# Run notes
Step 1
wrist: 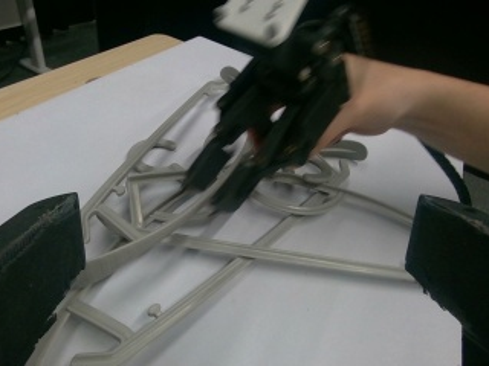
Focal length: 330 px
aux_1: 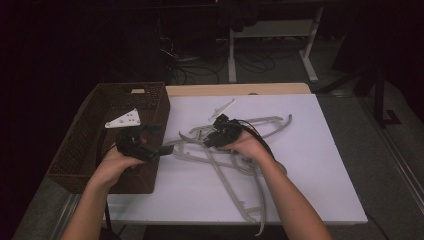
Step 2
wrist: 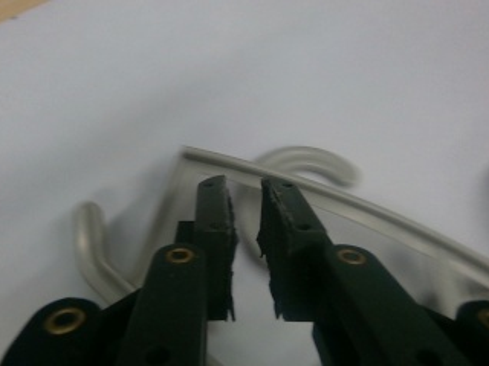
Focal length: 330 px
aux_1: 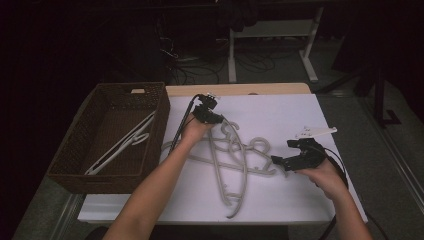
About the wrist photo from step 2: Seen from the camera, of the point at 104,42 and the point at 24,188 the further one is the point at 104,42.
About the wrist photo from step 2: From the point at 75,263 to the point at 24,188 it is 1.7 inches.
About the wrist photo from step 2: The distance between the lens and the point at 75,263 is 5.2 inches.
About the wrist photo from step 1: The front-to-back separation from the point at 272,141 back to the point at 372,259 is 3.8 inches.
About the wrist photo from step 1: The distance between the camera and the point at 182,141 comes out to 16.0 inches.
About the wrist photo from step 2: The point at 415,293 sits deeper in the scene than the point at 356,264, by 2.7 inches.
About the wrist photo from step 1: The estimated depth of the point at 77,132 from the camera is 14.8 inches.
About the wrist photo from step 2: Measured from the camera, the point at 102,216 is 5.6 inches away.
